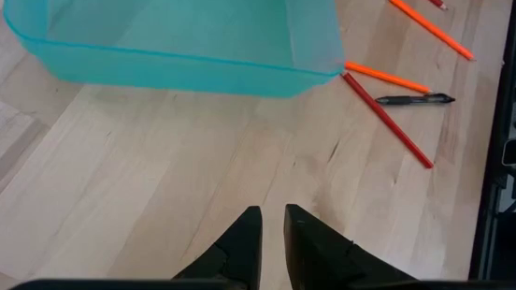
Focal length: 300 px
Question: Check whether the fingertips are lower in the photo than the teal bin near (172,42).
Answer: yes

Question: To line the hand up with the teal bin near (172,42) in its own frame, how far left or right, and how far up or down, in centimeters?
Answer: left 7.7 / up 6.9

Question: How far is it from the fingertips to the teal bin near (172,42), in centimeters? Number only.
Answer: 24.3

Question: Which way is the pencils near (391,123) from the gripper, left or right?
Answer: right

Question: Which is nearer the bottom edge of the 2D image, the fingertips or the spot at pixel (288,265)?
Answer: the spot at pixel (288,265)

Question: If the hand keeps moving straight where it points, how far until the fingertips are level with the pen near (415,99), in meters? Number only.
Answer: 0.300

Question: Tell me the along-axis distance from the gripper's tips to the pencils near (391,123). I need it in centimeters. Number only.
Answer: 26.8

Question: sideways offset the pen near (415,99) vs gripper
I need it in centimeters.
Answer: right 21.6

